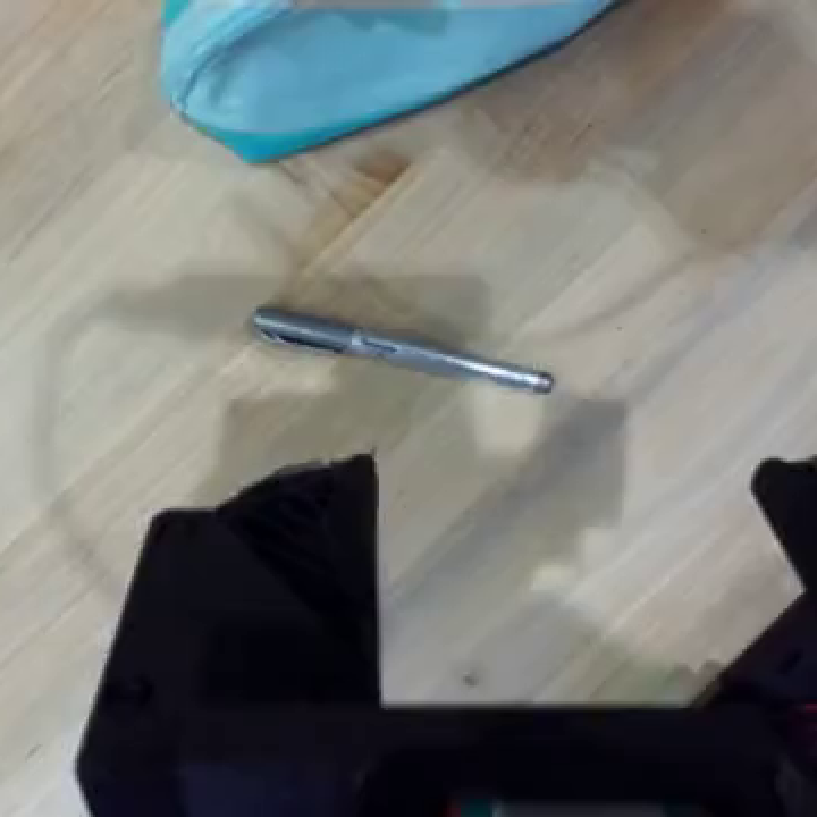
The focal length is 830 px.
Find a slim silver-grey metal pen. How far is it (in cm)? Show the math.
Location: (405, 352)
Edges: (254, 320), (554, 380)
Size in pixels = sqrt((554 - 254)**2 + (380 - 320)**2) = 306 px
Physical size ~ 14.2 cm
Depth = focal length * physical size / size in pixels = 830 * 14.2 / 306 = 38.5 cm
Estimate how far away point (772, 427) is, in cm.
40.8
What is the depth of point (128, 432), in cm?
38.0
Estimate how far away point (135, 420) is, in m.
0.380
